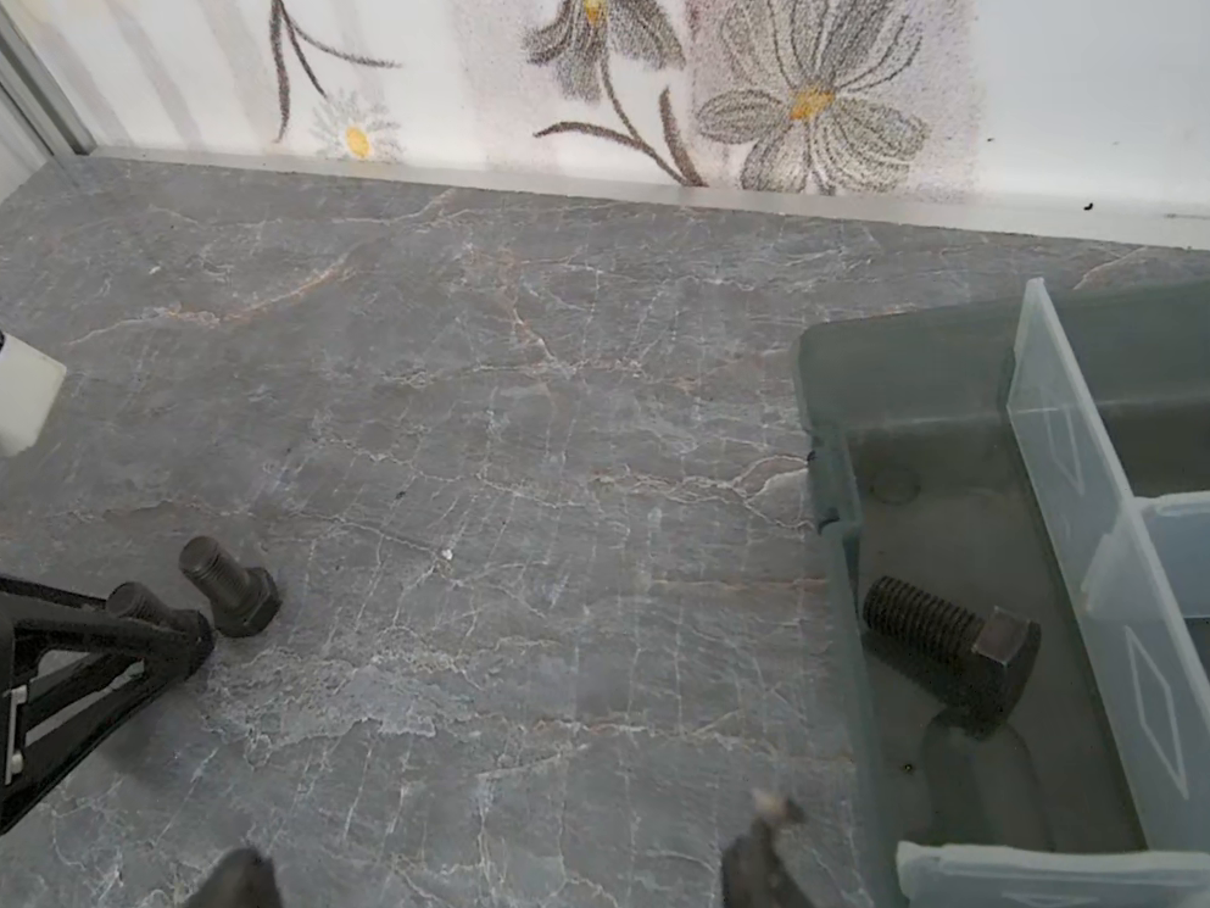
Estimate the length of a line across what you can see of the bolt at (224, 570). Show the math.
Real size ≈ 4.2 cm
Edge pixels: (203, 536), (261, 629)
Apparent size = √((261 − 203)² + (629 − 536)²) = 110 px
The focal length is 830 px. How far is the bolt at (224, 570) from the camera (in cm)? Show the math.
Distance from the camera = focal length × real size / apparent size = 830 × 4.2 / 110 = 31.7 cm
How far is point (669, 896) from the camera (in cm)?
22.2
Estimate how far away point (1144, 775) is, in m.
0.20
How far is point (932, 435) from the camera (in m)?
0.28
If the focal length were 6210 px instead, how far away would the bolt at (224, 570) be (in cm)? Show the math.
Distance from the camera = focal length × real size / apparent size = 6210 × 4.2 / 110 = 237.1 cm
